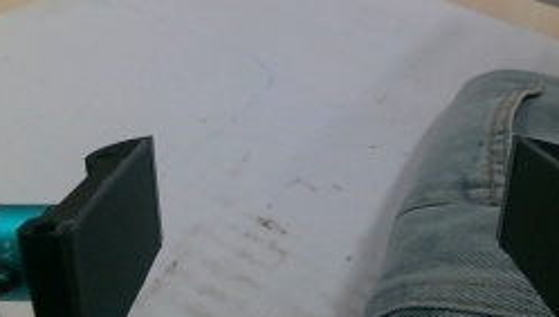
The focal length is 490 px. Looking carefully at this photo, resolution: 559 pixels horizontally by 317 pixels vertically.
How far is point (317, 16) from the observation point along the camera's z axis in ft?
1.30

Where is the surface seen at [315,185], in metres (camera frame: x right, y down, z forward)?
(0.019, 0.014, 0.259)

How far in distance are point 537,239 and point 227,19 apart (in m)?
0.33

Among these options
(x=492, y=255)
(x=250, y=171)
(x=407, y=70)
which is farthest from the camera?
(x=407, y=70)

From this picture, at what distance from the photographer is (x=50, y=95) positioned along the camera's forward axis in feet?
0.96

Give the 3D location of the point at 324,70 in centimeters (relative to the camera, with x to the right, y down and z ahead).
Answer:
(3.2, -6.1, 34.0)

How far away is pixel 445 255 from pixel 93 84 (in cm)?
23.4

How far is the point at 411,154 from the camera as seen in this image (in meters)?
0.28

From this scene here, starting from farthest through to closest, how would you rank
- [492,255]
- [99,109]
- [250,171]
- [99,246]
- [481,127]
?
1. [99,109]
2. [250,171]
3. [481,127]
4. [492,255]
5. [99,246]

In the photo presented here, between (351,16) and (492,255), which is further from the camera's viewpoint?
(351,16)

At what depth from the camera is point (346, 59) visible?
0.35 m

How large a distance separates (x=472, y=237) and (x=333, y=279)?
6.7cm

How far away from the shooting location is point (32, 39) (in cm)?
33.6

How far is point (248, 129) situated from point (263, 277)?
10.0 centimetres

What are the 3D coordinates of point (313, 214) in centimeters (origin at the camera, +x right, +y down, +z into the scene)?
(1.7, 2.8, 24.4)

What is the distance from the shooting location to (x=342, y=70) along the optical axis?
342mm

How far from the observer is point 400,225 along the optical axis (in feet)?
0.65

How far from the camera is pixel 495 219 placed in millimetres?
182

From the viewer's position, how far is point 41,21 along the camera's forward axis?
1.157 ft

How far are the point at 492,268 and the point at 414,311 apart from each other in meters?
0.03

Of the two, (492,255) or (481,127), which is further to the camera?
(481,127)

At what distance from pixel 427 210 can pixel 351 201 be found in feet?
0.20

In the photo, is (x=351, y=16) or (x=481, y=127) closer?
(x=481, y=127)
